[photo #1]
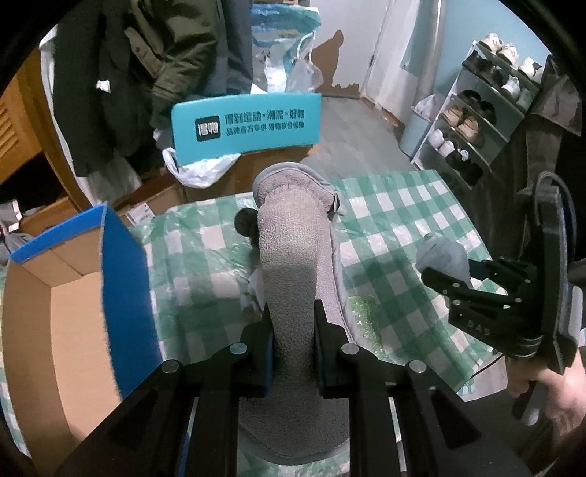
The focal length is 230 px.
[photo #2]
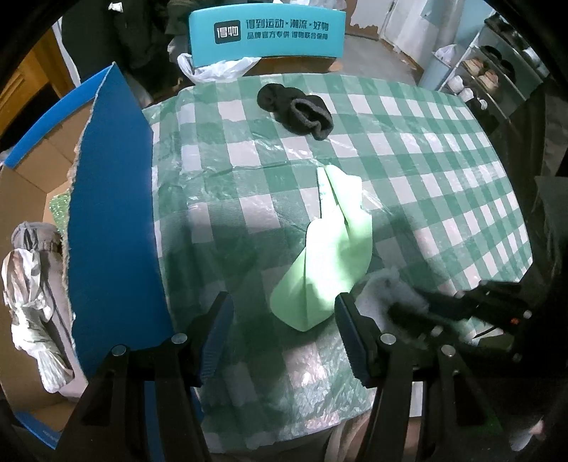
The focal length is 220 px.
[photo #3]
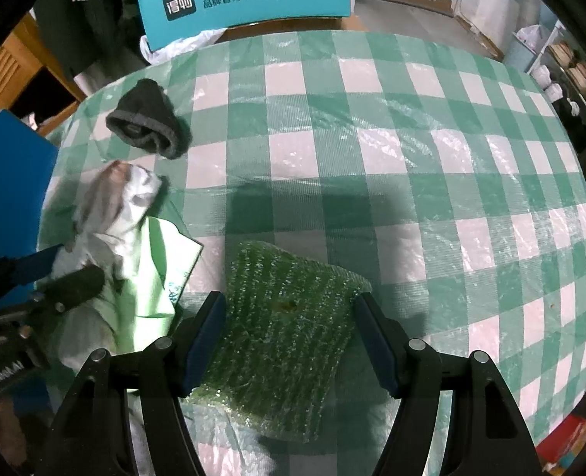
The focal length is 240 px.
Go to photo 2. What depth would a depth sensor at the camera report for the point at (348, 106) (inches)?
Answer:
9.8 inches from the camera.
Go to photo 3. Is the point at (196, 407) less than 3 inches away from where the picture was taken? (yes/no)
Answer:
No.
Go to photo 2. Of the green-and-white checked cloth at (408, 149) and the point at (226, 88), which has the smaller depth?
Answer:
Closer: the point at (226, 88)
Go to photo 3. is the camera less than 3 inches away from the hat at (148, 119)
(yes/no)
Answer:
No.
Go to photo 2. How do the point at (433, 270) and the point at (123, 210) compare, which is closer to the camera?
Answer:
Going with the point at (123, 210).
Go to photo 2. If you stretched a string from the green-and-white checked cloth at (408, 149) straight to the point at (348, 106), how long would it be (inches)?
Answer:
4.1 inches or so.
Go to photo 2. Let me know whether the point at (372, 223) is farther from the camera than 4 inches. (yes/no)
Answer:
Yes.
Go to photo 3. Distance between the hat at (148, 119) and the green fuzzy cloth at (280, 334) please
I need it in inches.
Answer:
Roughly 6.0 inches in a straight line.
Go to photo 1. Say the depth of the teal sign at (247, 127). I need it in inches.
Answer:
Its depth is about 16.8 inches.
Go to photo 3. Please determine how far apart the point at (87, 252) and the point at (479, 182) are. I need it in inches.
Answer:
That's roughly 10.5 inches.
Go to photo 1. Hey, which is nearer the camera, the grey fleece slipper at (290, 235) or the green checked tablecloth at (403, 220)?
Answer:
Closer: the grey fleece slipper
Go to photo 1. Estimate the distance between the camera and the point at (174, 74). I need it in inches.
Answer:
Roughly 11.2 inches.
